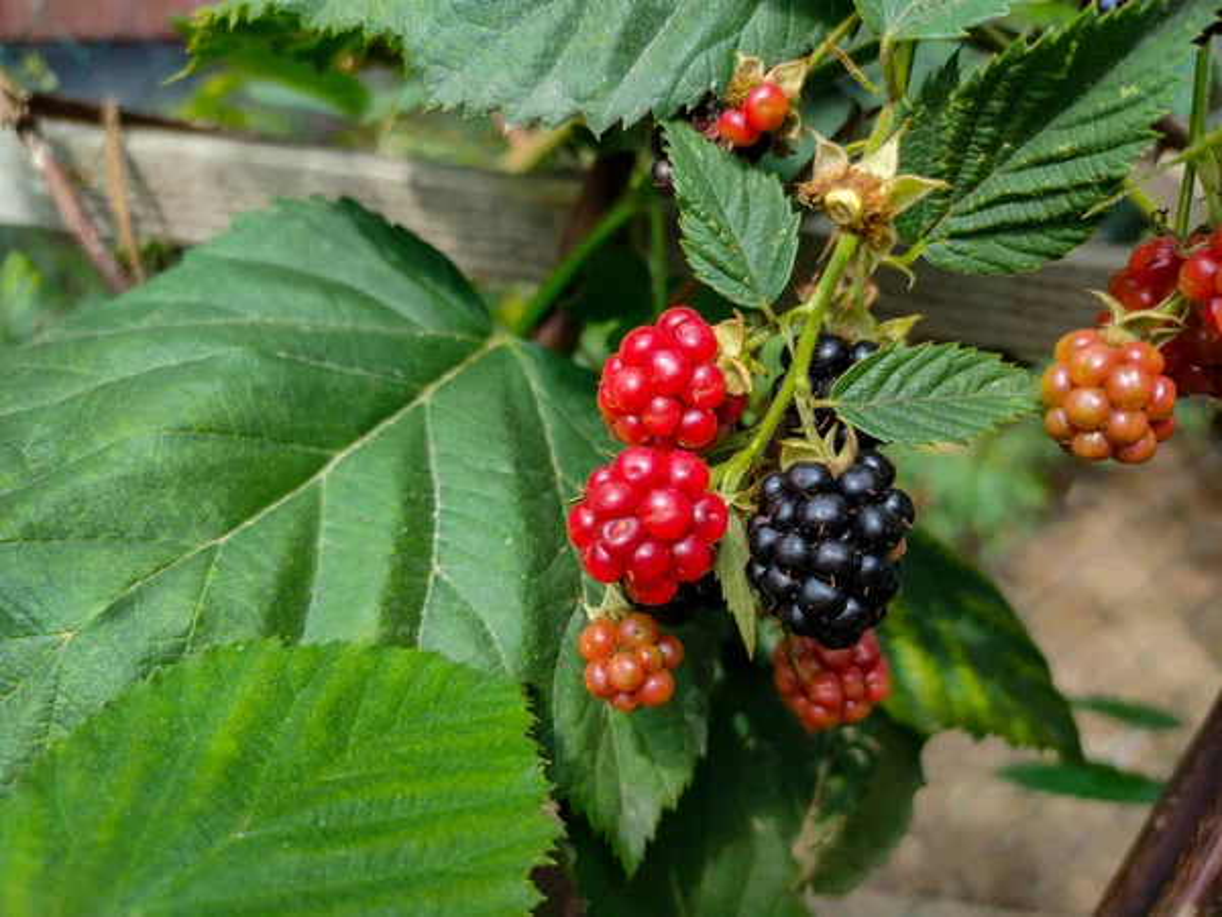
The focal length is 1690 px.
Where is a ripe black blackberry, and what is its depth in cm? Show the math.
Position in the image: (829, 547)
Edges: (809, 636), (860, 453)
Span in the image = √((860 - 809)² + (636 - 453)²) = 190 px
Real span ≈ 2.4 cm
Distance = focal length · real span / span in the image = 1690 · 2.4 / 190 = 21.3 cm
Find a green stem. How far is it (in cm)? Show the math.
Position in the image: (797, 365)
Edges: (732, 492), (852, 237)
Span in the image = √((852 - 732)² + (492 - 237)²) = 282 px
Real span ≈ 3.7 cm
Distance = focal length · real span / span in the image = 1690 · 3.7 / 282 = 22.2 cm
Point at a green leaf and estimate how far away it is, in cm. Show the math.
Position in the image: (628, 746)
Edges: (624, 867), (685, 628)
Span in the image = √((685 - 624)² + (867 - 628)²) = 247 px
Real span ≈ 3.6 cm
Distance = focal length · real span / span in the image = 1690 · 3.6 / 247 = 24.6 cm
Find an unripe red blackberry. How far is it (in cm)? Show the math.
Position in the image: (648, 522)
Edges: (591, 575), (707, 467)
Span in the image = √((707 - 591)² + (575 - 467)²) = 158 px
Real span ≈ 1.9 cm
Distance = focal length · real span / span in the image = 1690 · 1.9 / 158 = 20.3 cm
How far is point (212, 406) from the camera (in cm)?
25.3
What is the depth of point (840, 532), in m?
0.209
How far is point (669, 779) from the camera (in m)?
0.252
